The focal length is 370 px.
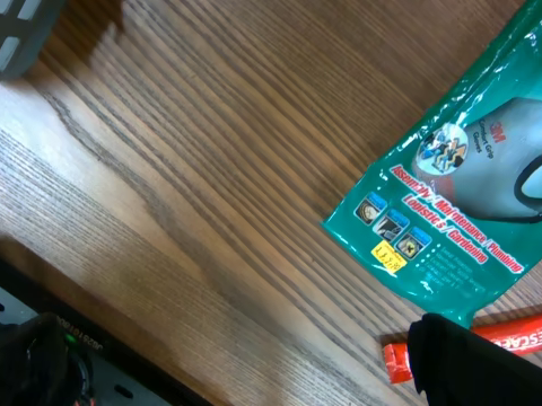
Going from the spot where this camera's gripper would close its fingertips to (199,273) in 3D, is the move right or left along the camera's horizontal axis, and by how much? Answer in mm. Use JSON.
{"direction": "left", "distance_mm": 44}

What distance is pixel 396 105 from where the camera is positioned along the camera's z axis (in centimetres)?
23.9

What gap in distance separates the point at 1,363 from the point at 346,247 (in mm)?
210

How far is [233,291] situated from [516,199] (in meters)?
0.20

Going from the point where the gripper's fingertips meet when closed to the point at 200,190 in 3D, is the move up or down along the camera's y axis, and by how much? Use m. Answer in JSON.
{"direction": "up", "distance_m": 0.043}

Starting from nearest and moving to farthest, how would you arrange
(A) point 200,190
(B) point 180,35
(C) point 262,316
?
(B) point 180,35
(A) point 200,190
(C) point 262,316

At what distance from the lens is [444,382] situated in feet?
0.28

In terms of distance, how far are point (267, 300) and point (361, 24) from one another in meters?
0.20

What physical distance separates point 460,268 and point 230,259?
154 mm

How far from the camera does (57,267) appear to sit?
0.26 metres

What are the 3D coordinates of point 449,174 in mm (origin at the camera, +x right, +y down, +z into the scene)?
(111, -18, 237)

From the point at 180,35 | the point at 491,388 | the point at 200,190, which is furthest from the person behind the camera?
the point at 200,190

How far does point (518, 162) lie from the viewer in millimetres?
238

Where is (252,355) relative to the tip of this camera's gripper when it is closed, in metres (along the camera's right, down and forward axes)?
(-0.006, 0.085, 0.190)

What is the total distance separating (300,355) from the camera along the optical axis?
0.29 meters

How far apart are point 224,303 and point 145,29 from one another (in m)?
0.19

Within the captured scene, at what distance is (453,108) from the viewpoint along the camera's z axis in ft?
0.76

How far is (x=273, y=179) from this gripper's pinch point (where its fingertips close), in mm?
162

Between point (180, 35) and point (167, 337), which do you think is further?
point (167, 337)

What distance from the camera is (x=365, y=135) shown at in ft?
0.80

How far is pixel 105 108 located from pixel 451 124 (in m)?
0.22

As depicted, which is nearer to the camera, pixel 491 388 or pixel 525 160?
pixel 491 388

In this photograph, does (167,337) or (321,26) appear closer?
(321,26)

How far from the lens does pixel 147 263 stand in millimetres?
260

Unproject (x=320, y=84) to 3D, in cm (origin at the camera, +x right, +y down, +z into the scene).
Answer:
(3.0, -7.5, 23.3)

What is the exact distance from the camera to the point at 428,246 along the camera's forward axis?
246mm

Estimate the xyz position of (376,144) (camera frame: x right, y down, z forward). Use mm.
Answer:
(68, -38, 245)
